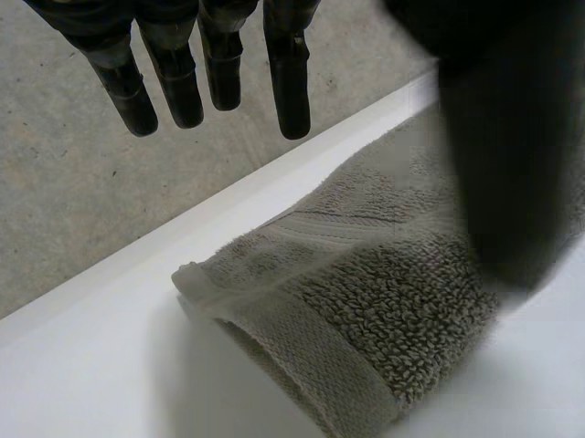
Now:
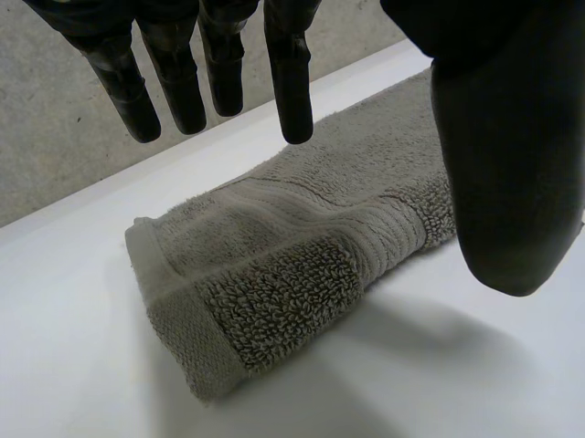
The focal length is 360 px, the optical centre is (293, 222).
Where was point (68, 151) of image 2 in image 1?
[103, 209]
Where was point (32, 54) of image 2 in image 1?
[65, 108]
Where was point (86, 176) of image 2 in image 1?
[122, 235]
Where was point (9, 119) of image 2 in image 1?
[41, 180]
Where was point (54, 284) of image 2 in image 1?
[119, 389]
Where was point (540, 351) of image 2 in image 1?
out of view
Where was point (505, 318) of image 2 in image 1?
out of view
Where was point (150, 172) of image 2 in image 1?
[201, 223]
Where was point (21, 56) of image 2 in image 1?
[54, 111]
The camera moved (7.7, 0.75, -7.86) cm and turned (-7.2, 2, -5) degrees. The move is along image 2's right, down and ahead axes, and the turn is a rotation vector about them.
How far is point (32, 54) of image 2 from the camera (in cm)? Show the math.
Match in image 1: (65, 108)
Lens distortion: small
Without the rotation = (65, 108) rotated by (7.2, -2, 5) degrees = (48, 30)
Disparity in y = 30 - 54 = -24 px
Pixels from centre = 30 - 222 = -192 px
Depth = (focal length * move down - pixels from centre * move ahead) / disparity = (360 * 0.75 - (-192) * (-7.86)) / (-24) = (270 - 1509.12) / (-24) = -1239.12 / (-24) = 51.6 cm
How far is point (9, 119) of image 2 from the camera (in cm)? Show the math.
Match in image 1: (41, 180)
Lens distortion: small
Without the rotation = (41, 180) rotated by (7.2, -2, 5) degrees = (21, 108)
Disparity in x = 21 - 9 = 12 px
Pixels from centre = 21 - 293 = -272 px
Depth = (focal length * move right - pixels from centre * move ahead) / disparity = (360 * 7.7 - (-272) * (-7.86)) / 12 = (2772 - 2137.92) / 12 = 634.08 / 12 = 52.8 cm
